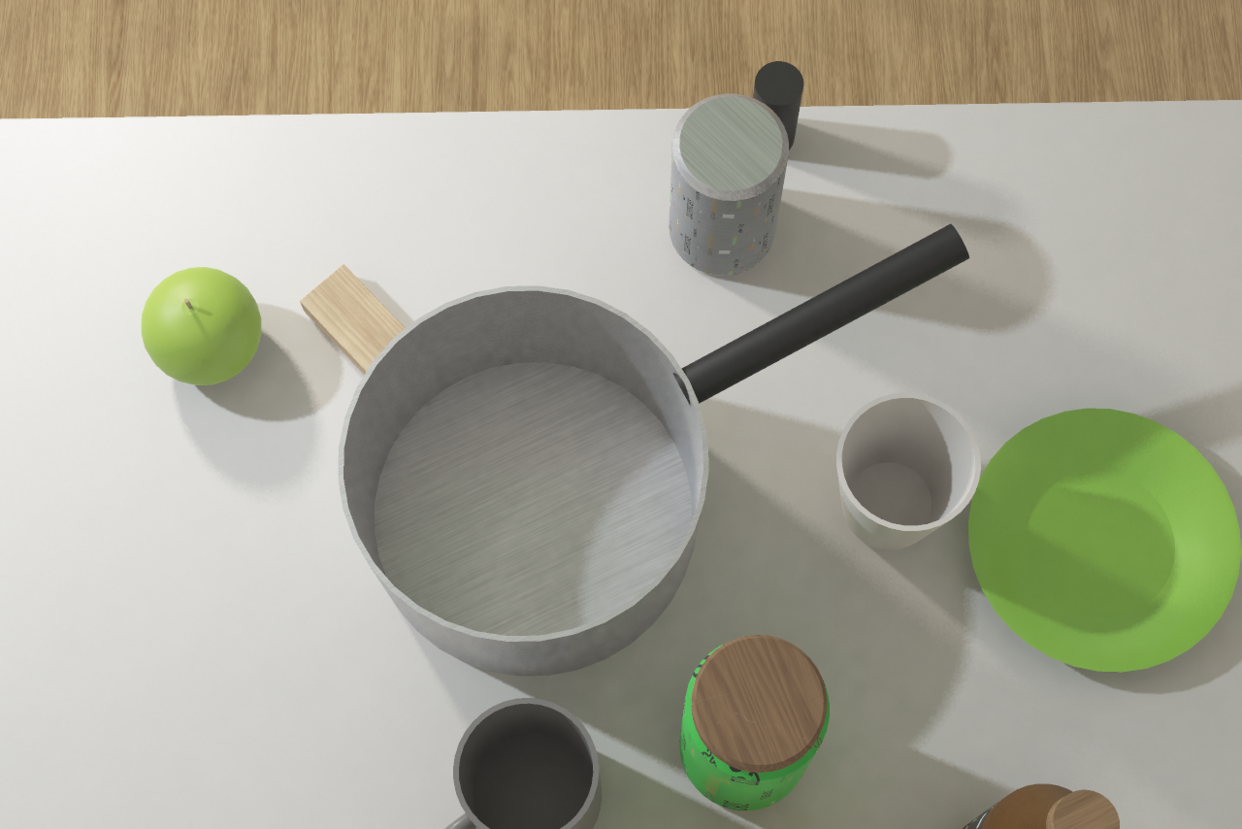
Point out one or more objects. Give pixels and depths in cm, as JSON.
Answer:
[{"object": "pot", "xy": [555, 461], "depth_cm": 120.2}, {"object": "block", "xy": [351, 316], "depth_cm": 121.5}]

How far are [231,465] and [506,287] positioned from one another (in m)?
0.22

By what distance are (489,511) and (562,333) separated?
0.12 metres

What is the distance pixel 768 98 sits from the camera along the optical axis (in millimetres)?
1198

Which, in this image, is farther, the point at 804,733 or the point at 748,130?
the point at 748,130

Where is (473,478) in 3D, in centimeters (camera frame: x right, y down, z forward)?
(-8.8, 3.8, 119.9)

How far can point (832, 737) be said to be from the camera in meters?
1.15

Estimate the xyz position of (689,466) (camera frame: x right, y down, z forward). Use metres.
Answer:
(0.040, 0.030, 1.176)

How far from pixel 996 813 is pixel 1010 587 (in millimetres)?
198

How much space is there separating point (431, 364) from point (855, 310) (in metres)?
0.25

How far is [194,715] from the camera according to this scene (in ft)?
3.81

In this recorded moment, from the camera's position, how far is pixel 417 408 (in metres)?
1.21

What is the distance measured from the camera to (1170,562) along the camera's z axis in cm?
118.0

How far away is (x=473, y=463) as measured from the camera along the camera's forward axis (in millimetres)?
1201

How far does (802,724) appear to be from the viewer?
1003 millimetres

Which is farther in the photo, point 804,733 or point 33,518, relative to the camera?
point 33,518

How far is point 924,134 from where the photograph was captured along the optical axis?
4.166 ft
